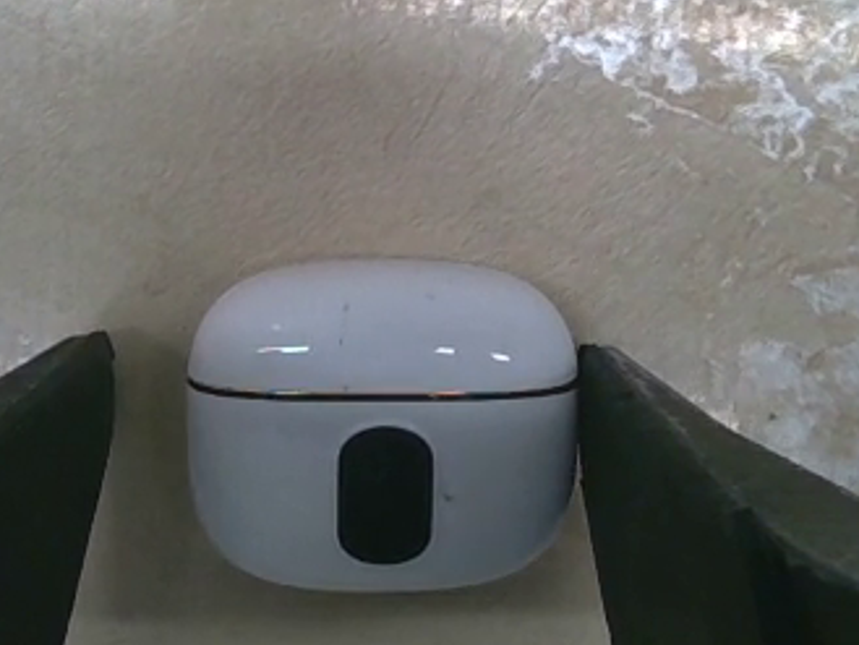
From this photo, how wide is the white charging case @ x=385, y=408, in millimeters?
Somewhere near 51 mm.
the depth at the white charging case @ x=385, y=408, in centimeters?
Roughly 12.9 cm from the viewpoint.
